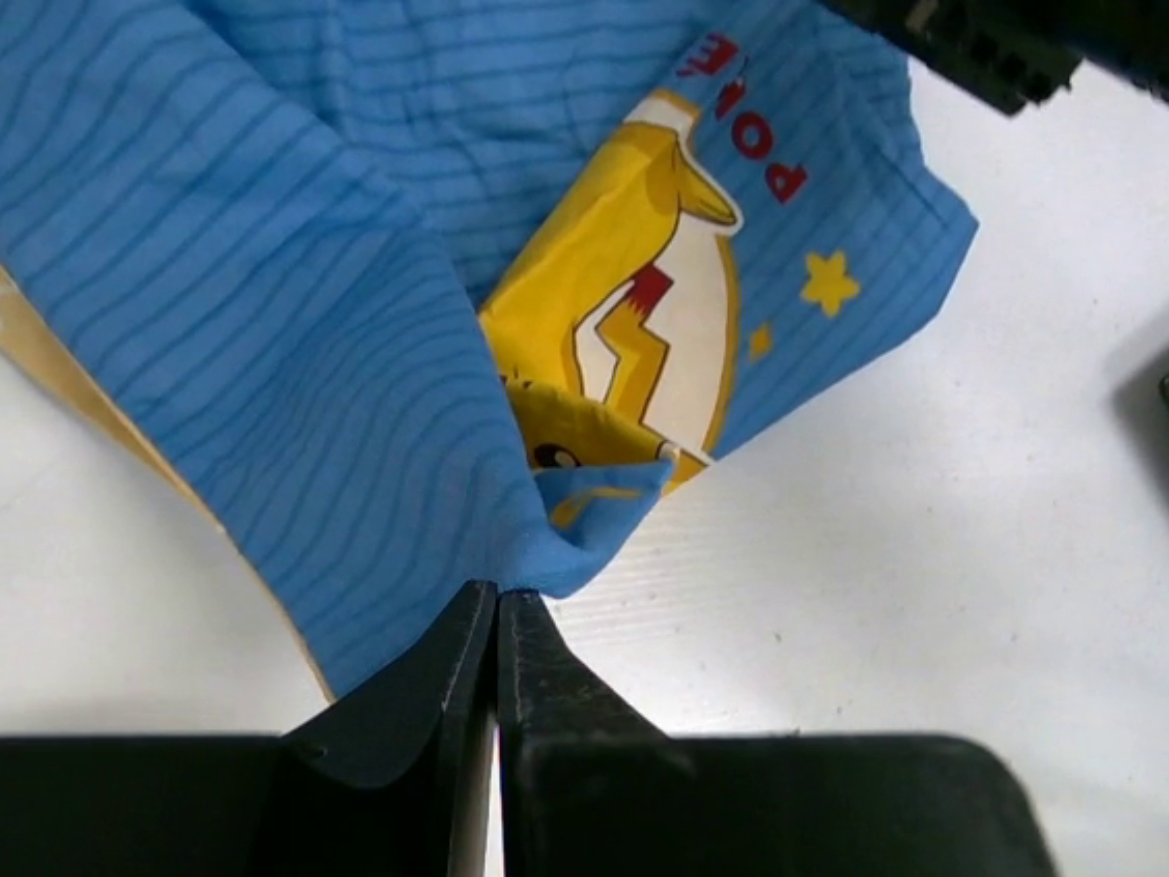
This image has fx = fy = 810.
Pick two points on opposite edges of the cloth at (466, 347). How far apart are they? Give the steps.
True span ≈ 36.6 cm
Endpoints: (3, 347), (890, 347)
Apparent span = 890 - 3 = 887 px
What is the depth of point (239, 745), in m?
0.03
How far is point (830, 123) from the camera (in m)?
0.35
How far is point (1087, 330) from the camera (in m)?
0.41
